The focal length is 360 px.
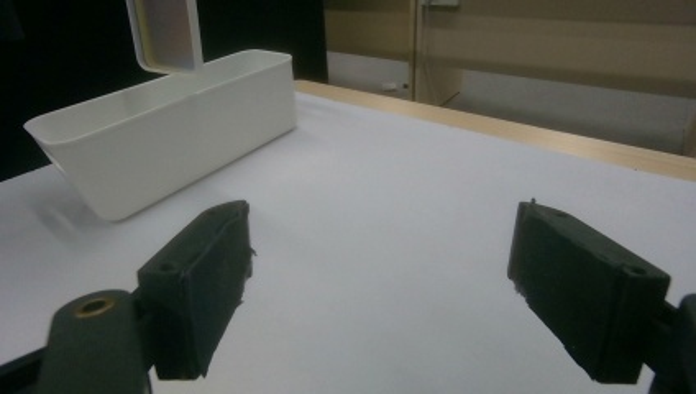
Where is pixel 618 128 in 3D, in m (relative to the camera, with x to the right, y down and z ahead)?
(1.335, -0.335, 1.747)

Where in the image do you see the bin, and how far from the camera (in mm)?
(164, 140), 360 mm

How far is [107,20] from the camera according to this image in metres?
0.764

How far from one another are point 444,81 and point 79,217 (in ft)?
6.567

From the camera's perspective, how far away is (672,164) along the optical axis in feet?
1.387

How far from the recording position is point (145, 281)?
6.3cm

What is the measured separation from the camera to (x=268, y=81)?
43.4 centimetres

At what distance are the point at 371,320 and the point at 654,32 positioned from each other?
5.351 feet

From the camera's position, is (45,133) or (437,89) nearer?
(45,133)

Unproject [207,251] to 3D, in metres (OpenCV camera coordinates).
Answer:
(-0.028, 0.011, 0.071)

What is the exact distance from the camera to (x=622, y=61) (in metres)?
1.367

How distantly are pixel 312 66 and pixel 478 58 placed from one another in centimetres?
78.5

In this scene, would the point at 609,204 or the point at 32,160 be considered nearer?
the point at 609,204

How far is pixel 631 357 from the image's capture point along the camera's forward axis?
0.068 m

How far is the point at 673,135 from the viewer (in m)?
1.661

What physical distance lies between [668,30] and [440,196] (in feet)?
4.850

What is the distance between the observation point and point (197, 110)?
376 millimetres

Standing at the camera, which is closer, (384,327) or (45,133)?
(384,327)
